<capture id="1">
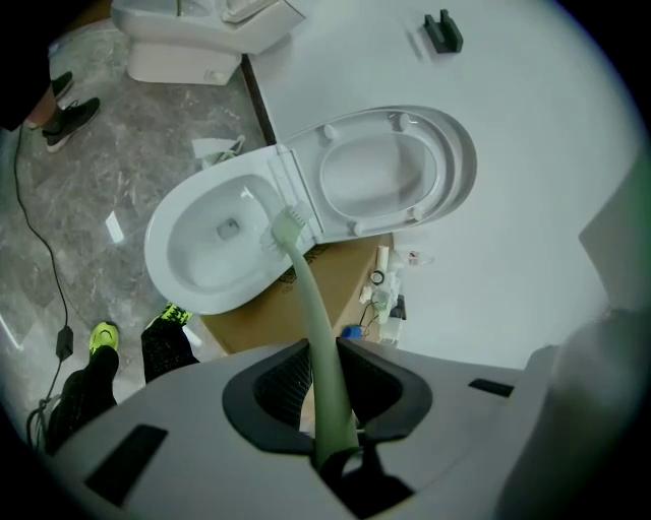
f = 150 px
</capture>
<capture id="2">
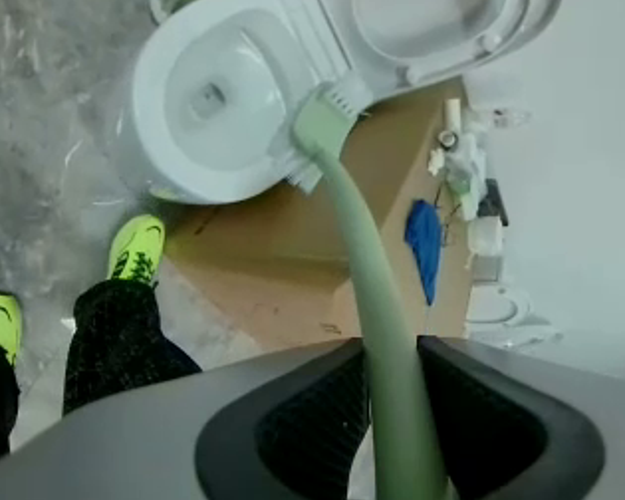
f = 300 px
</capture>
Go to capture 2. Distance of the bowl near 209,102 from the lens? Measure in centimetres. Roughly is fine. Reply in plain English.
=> The distance between the lens and the bowl near 209,102 is 79 centimetres.
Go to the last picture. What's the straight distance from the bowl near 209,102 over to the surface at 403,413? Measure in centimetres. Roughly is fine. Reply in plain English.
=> The segment joining the bowl near 209,102 and the surface at 403,413 has a length of 90 centimetres.
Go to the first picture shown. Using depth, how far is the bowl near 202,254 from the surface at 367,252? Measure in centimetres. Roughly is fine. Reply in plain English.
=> A string stretched from the bowl near 202,254 to the surface at 367,252 would measure 62 centimetres.
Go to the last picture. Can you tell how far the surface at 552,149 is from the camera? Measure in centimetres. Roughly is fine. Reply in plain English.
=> Seen from the camera, the surface at 552,149 lies at a depth of 75 centimetres.
